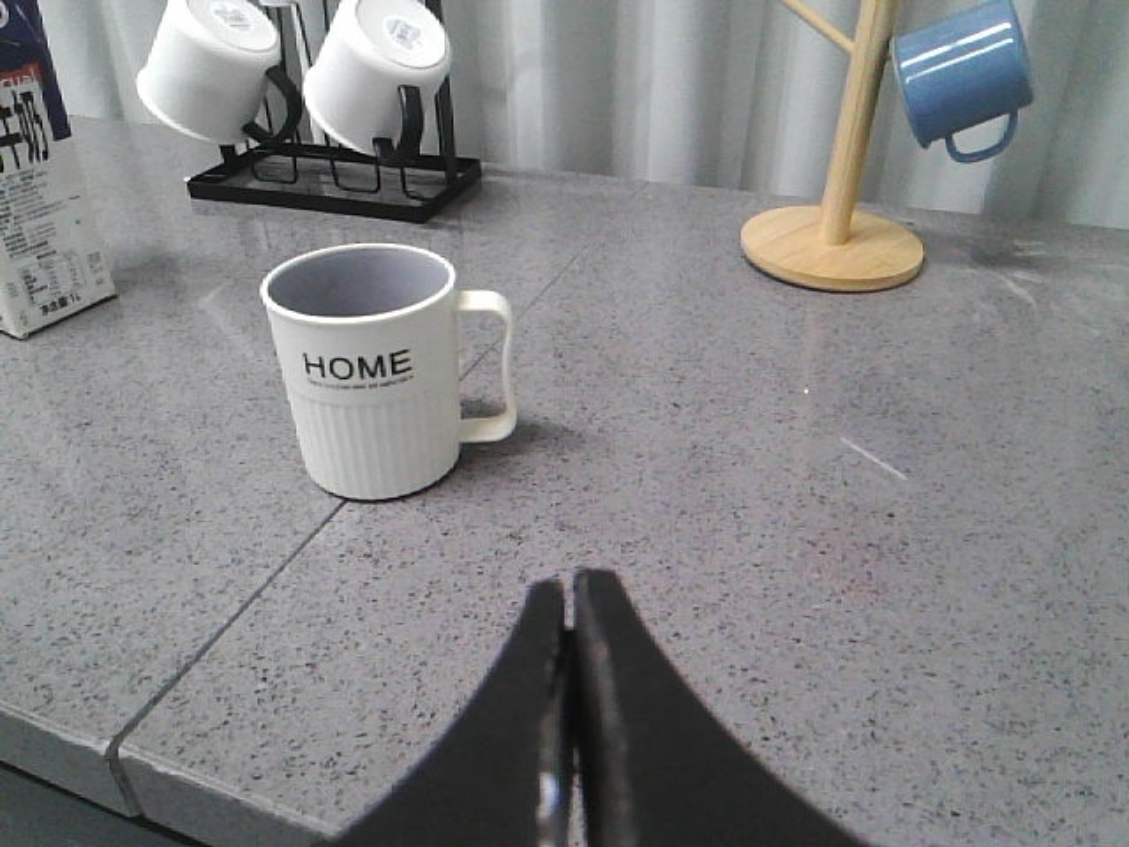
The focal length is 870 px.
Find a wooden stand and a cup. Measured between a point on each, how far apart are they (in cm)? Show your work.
Wooden stand: at (829, 246), depth ~ 62.0 cm
Cup: at (381, 406), depth ~ 37.1 cm
Difference in the image plane ~ 29.1 cm
Depth difference = 62.0 - 37.1 = 24.9 cm
Straight-line distance = sqrt(difference in the image plane**2 + depth difference**2) = sqrt(29.1**2 + 24.9**2) = 38.3 cm
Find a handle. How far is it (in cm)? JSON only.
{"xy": [477, 431], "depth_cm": 42.3}
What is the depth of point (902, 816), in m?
0.272
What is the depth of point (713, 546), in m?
0.375
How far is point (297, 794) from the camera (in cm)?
27.8
